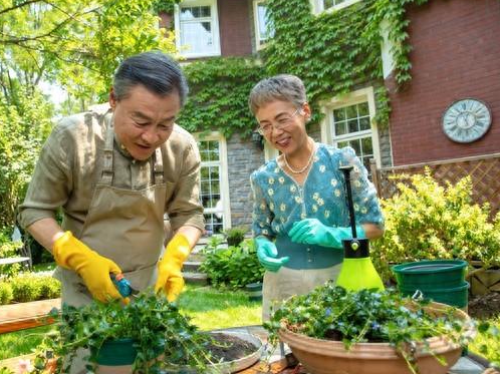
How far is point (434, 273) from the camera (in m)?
1.58
